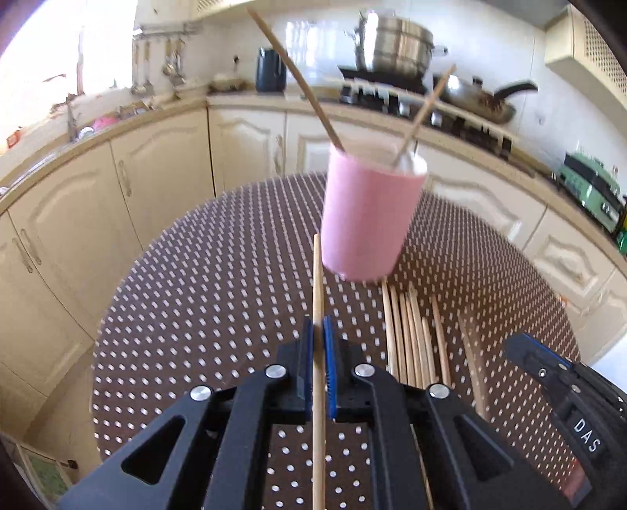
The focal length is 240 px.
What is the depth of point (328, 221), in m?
0.208
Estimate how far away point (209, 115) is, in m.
0.786
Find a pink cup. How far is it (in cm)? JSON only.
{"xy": [371, 201], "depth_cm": 16.7}
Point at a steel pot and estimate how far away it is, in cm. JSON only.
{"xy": [462, 94], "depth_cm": 49.1}
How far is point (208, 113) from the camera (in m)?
0.782
